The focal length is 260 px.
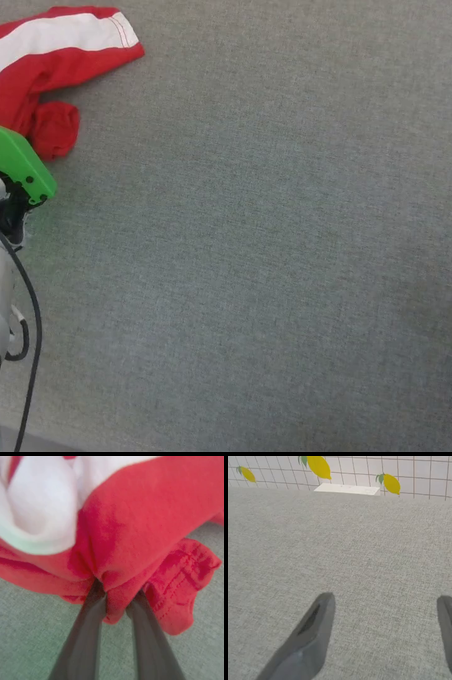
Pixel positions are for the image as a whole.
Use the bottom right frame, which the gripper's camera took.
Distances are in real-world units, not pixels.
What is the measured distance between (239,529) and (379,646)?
203mm

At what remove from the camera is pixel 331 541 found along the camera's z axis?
23.0 centimetres

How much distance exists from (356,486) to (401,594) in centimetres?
75.2

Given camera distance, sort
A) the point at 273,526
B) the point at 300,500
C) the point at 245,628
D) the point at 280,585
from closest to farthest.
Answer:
1. the point at 245,628
2. the point at 280,585
3. the point at 273,526
4. the point at 300,500

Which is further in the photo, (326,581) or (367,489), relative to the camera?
(367,489)

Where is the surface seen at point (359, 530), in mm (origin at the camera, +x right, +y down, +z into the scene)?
(18, -34, 238)

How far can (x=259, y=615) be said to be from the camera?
17.6cm

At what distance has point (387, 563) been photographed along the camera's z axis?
0.19 m

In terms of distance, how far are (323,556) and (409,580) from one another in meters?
0.08

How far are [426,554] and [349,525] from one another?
84 mm

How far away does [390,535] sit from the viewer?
22.5 centimetres

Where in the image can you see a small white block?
(347, 488)

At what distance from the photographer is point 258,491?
376 millimetres

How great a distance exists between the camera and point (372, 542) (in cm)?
21.9

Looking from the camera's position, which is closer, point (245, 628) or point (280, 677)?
point (280, 677)

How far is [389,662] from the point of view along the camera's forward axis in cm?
13.2

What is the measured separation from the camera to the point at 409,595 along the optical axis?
6.46 inches

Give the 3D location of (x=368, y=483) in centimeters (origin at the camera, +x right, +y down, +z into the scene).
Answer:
(9.2, -27.1, 83.6)
